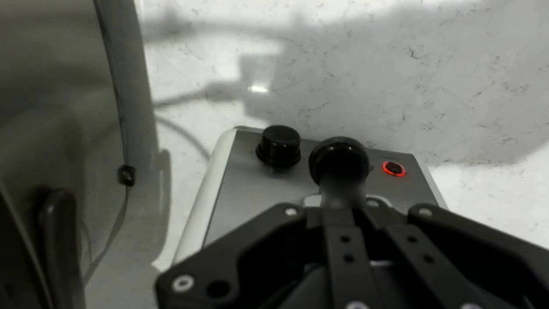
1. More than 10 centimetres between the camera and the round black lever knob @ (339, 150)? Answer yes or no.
yes
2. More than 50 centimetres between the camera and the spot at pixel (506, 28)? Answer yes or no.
no
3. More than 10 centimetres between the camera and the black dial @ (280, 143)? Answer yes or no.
yes
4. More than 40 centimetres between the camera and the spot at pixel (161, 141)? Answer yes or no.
no
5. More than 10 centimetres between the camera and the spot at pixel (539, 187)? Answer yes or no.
yes
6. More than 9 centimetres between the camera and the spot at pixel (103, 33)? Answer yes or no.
yes
